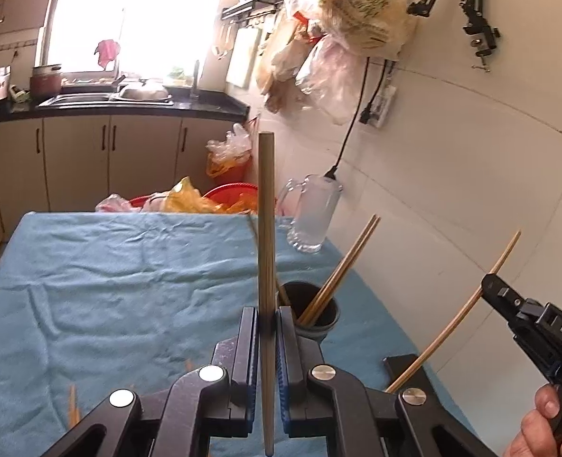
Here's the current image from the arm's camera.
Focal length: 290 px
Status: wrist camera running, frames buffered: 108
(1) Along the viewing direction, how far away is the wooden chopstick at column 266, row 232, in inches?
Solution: 4.2
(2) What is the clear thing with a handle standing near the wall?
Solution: It is a transparent pitcher or jug.
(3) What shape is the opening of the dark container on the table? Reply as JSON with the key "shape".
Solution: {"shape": "round"}
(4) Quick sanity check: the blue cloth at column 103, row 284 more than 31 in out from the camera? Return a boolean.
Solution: false
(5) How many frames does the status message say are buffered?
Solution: 108 frames
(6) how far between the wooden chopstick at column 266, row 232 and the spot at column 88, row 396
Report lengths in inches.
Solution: 12.2
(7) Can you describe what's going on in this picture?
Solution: A black gripper holds a thin wooden stick upright over a blue-covered table in a kitchen, with a dark cup of sticks nearby and a hand holding another tool at the right.
